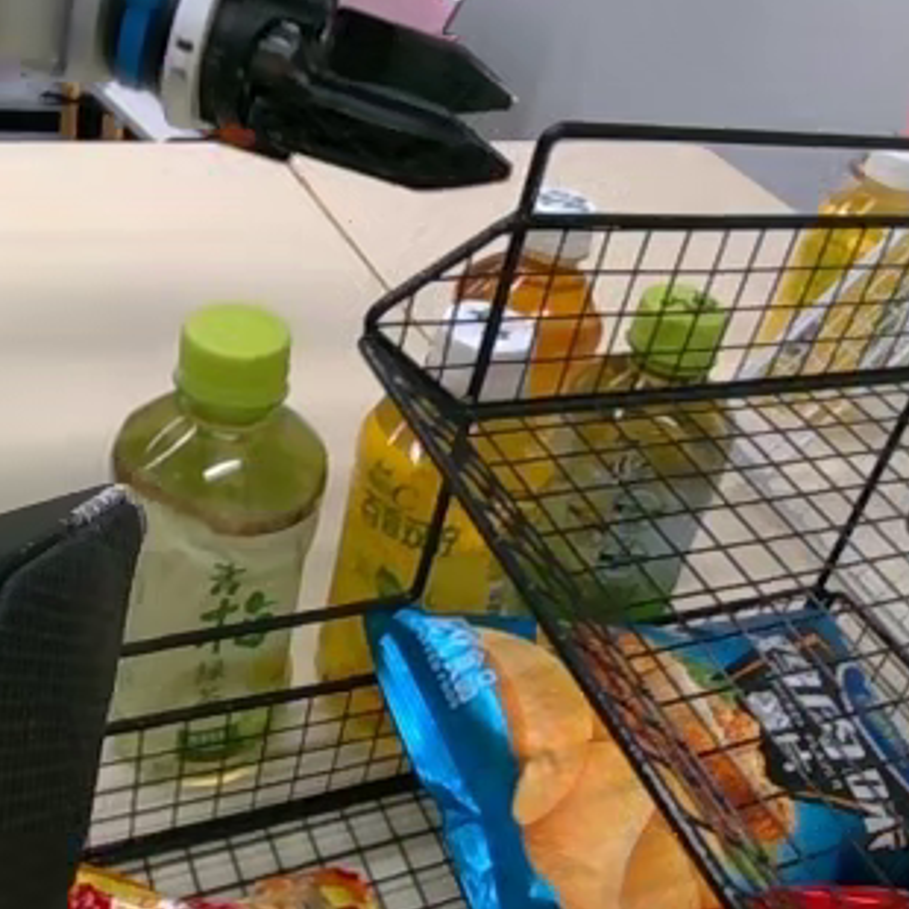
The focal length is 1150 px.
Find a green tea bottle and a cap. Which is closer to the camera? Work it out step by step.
Green tea bottle: at (224, 470), depth ≈ 32.4 cm
Cap: at (681, 324), depth ≈ 37.3 cm
Compare the depths: 32.4 < 37.3
Closer: green tea bottle
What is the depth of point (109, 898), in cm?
27.9
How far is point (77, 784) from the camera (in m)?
0.080
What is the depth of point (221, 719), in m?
0.367
